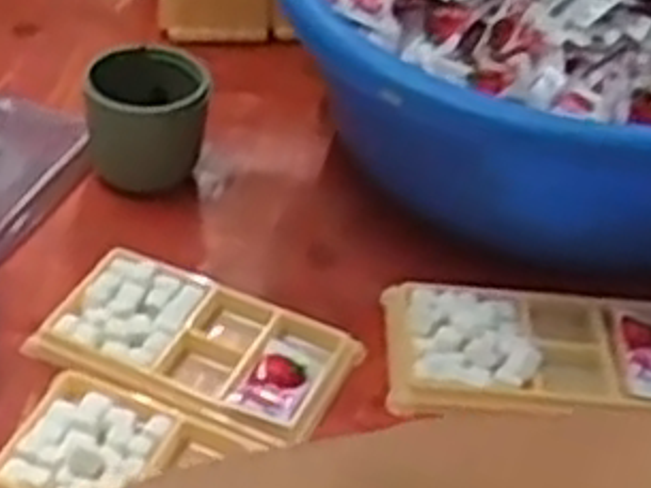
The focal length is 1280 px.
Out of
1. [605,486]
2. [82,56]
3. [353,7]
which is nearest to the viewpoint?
[605,486]

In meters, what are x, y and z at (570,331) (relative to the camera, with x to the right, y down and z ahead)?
(0.113, 0.040, 0.619)

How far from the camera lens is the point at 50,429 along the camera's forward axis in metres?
0.536

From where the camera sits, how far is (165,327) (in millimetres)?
594

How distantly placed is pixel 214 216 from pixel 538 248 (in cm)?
16.9

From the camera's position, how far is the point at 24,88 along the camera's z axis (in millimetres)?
746

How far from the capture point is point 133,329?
589 mm

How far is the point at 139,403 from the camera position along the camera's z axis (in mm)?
556

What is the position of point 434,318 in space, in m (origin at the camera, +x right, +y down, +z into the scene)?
(0.050, 0.035, 0.615)

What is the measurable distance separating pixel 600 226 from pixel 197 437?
0.213 m

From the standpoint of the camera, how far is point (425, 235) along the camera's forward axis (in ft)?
2.286

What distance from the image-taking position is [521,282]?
2.088ft

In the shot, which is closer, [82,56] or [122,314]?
[122,314]

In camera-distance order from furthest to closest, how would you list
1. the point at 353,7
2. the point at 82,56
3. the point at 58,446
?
the point at 82,56 > the point at 353,7 > the point at 58,446

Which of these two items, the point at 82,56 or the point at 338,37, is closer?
the point at 338,37

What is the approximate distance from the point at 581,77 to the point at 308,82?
0.521 ft

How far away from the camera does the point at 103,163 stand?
2.236ft

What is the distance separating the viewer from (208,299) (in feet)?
2.001

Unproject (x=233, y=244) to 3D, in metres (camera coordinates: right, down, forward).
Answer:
(-0.047, 0.000, 0.660)

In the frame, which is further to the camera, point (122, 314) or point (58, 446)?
point (122, 314)

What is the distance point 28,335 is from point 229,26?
28.2 cm

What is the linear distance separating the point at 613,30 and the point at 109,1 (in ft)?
1.085

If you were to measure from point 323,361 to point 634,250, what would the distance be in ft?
0.526
